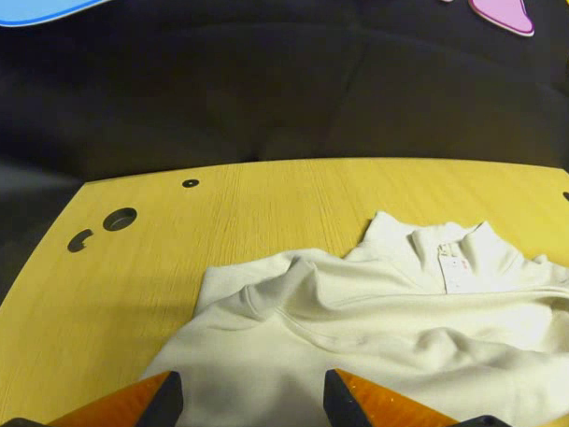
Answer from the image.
Question: What's the camera depth reading for the spot at (78, 101)? Roughly is fine. Say it as you would aloud.
Answer: Twenty-nine centimetres

Question: is the garment located at (401, 342) further away than 11 centimetres from cam
Answer: Yes

Question: Is the camera more than 10 centimetres away from the light wood table located at (73, 323)?
Answer: Yes

